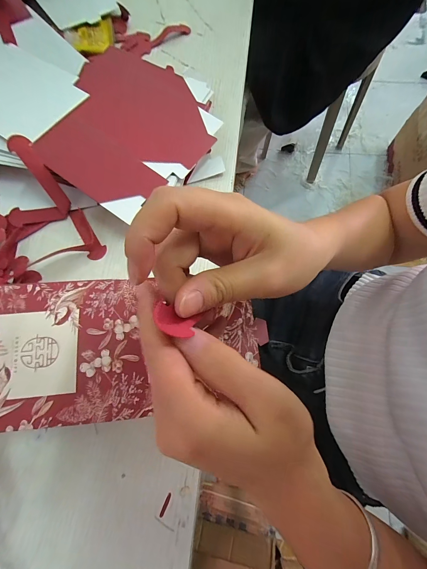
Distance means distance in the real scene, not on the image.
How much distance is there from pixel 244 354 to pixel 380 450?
170 mm

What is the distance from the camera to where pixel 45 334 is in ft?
0.615

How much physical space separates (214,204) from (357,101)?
131.6cm

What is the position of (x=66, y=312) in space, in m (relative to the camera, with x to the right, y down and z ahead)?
(-0.107, 0.020, 0.194)

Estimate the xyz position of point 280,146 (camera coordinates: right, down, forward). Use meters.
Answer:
(0.313, -0.644, 1.237)

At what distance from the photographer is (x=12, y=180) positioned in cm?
30.8

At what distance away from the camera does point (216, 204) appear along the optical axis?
0.117m

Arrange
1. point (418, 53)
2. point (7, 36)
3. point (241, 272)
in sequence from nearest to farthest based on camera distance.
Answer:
point (241, 272) → point (7, 36) → point (418, 53)

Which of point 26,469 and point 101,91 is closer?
point 26,469

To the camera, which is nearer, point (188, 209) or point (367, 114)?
point (188, 209)

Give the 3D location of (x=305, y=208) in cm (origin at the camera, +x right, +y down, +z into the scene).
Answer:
(38.5, -32.0, 111.5)

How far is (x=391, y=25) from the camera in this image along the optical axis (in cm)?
66.0

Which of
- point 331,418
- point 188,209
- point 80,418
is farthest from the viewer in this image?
point 331,418

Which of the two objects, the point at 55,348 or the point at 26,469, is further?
the point at 26,469

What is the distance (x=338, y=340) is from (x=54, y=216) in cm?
34.7

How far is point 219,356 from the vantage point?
0.397ft

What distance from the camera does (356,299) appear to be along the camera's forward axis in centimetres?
32.5

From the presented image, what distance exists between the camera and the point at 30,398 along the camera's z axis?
6.98 inches

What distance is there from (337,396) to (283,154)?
1.153 meters

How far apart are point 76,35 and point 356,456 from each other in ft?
2.070

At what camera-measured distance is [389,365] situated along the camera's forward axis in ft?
0.783

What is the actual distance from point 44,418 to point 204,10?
55.5 centimetres

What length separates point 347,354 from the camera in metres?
0.286
